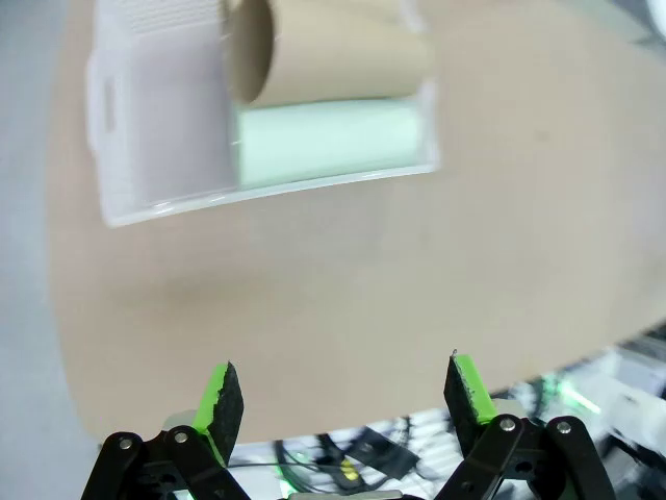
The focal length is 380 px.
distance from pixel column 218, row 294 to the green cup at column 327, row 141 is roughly 18.7 centimeters
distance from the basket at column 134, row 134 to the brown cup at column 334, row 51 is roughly 21.8 centimeters
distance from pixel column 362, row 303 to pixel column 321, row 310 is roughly 4.7 centimeters
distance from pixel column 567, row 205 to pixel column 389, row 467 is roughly 52.3 centimeters
